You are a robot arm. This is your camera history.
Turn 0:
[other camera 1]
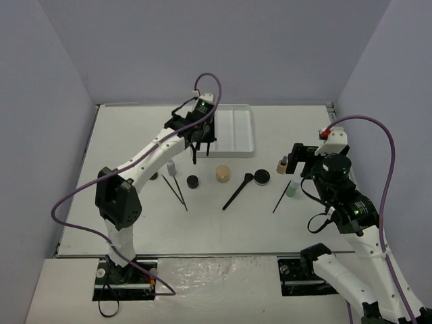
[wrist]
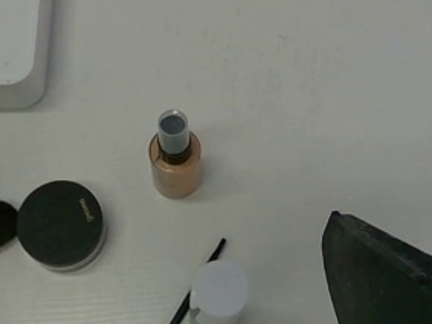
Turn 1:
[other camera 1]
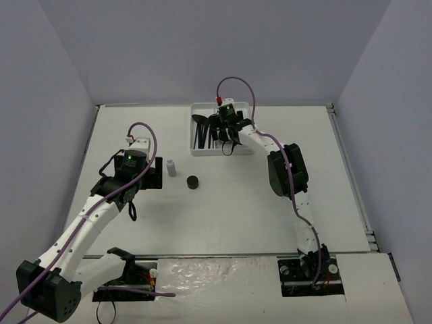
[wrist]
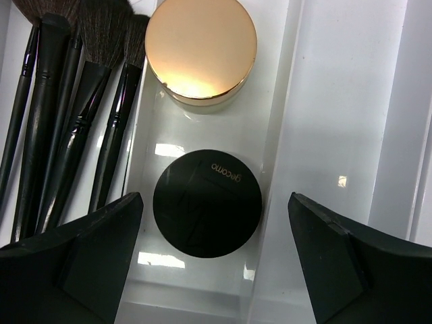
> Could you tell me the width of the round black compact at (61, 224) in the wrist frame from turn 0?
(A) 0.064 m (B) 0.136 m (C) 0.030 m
A
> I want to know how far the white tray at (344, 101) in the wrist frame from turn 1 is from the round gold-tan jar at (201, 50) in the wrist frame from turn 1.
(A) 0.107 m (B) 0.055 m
A
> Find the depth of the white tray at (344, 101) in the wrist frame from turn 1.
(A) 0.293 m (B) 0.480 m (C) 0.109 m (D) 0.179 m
D
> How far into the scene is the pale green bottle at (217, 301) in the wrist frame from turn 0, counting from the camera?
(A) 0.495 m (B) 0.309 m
B
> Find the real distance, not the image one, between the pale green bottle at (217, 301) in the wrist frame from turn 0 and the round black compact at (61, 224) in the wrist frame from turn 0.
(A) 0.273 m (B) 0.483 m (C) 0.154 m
C
